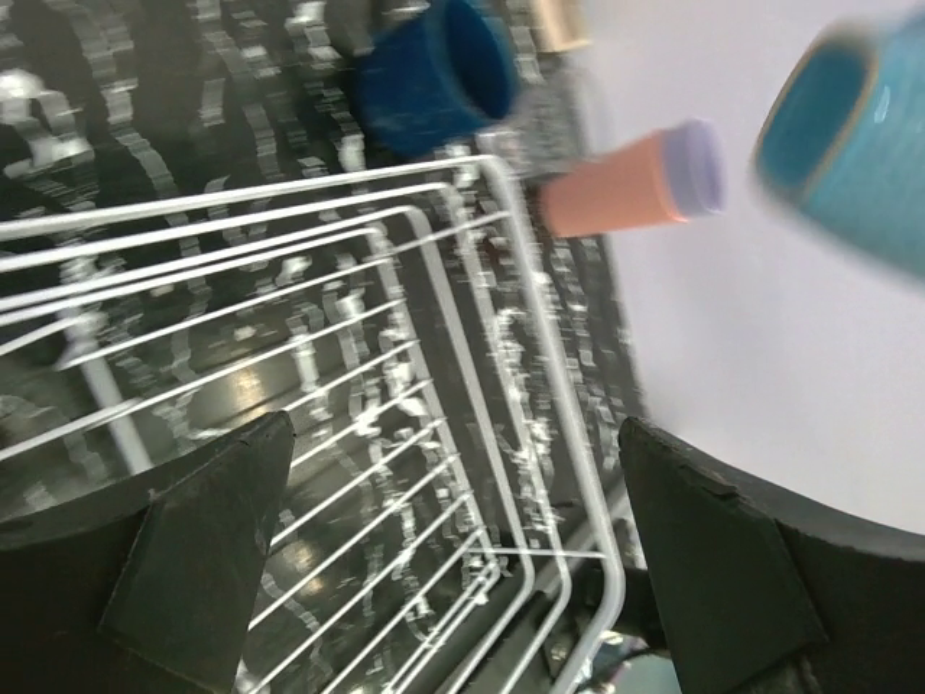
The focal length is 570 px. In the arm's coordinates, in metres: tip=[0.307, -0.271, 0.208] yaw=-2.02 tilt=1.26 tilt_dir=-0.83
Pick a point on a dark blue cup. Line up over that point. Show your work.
Dark blue cup: at (434, 65)
Going straight down, the gripper lands at: (150, 443)
Offset right in the picture ≈ 0.105 m
Offset up in the picture ≈ 0.237 m
Picture right, in the arm's axes = (cos(yaw), sin(yaw)) = (cos(-2.02), sin(-2.02)) = (-0.434, -0.901)
Picture up, in the arm's axes = (-sin(yaw), cos(yaw)) = (0.901, -0.434)
Move = offset right · picture right + offset up · picture up = 0.105 · (-0.434, -0.901) + 0.237 · (0.901, -0.434) = (0.168, -0.197) m
Target = tip + move = (0.307, -0.271) + (0.168, -0.197) = (0.475, -0.468) m
Length of the move = √(0.168² + (-0.197)²) = 0.259 m
Lined up to begin with (within 0.02 m)? 0.259 ≥ 0.02, so no
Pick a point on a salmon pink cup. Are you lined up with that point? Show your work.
Salmon pink cup: at (614, 188)
Going straight down, the gripper lands at: (150, 443)
Offset right in the picture ≈ 0.345 m
Offset up in the picture ≈ 0.252 m
Picture right, in the arm's axes = (cos(yaw), sin(yaw)) = (cos(-2.02), sin(-2.02)) = (-0.434, -0.901)
Picture up, in the arm's axes = (-sin(yaw), cos(yaw)) = (0.901, -0.434)
Move = offset right · picture right + offset up · picture up = 0.345 · (-0.434, -0.901) + 0.252 · (0.901, -0.434) = (0.077, -0.420) m
Target = tip + move = (0.307, -0.271) + (0.077, -0.420) = (0.384, -0.691) m
Length of the move = √(0.077² + (-0.420)²) = 0.427 m
Lined up (within 0.02 m)? 0.427 ≥ 0.02, so no
